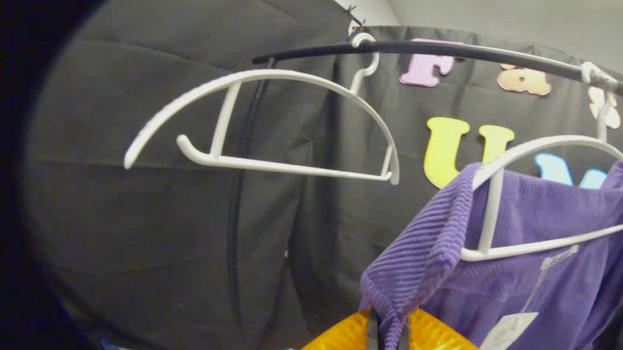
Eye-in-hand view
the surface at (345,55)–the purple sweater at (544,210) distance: 131.7 cm
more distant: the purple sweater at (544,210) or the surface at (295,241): The surface at (295,241)
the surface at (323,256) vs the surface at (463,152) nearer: The surface at (463,152)
